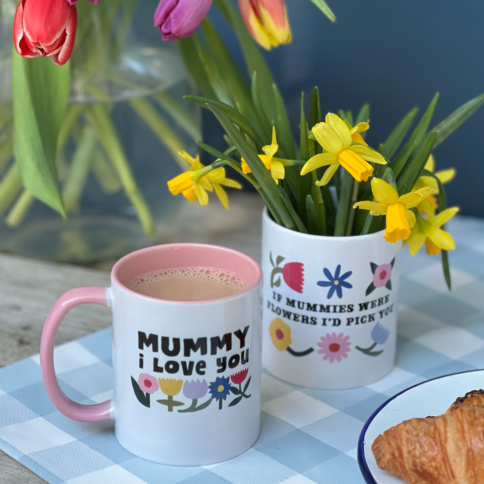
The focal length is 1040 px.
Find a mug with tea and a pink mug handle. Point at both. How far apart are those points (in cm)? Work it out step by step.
Mug with tea: at (175, 354), depth ≈ 55.0 cm
Pink mug handle: at (49, 357), depth ≈ 57.6 cm
Gap across the image ≈ 7.2 cm
Depth gap = 57.6 − 55.0 = 2.6 cm
Distance = √(gap across the image² + depth gap²) = √(7.2² + 2.6²) = 7.7 cm
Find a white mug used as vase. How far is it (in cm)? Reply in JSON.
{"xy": [328, 307], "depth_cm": 62.4}
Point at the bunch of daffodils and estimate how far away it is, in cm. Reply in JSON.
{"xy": [330, 167], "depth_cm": 57.3}
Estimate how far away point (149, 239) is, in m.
0.88
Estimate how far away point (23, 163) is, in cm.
67.8
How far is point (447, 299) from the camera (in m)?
0.78
